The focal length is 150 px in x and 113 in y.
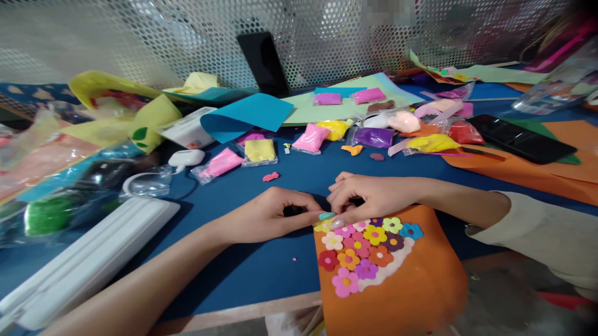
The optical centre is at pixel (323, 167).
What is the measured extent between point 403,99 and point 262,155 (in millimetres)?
346

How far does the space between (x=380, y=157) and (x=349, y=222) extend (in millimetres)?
153

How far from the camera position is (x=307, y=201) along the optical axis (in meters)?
0.167

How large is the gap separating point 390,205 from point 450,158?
18.8 cm

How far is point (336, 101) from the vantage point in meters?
0.366

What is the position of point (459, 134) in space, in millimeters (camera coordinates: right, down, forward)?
(237, -77, 259)

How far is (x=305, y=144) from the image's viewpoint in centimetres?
26.8

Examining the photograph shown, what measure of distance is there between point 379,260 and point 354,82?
53.2 cm

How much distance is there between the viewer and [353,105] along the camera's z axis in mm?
356

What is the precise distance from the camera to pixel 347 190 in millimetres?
166

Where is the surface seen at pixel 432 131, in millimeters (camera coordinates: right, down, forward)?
(195, -86, 265)

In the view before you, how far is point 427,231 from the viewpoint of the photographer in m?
0.170

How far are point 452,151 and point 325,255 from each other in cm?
28.9

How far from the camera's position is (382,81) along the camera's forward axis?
41.0 centimetres

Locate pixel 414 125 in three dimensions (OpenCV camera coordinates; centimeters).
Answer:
(15.9, -9.9, 26.0)

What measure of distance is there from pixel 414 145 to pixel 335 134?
0.454 ft

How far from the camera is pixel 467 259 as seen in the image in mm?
157

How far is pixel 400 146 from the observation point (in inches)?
10.37
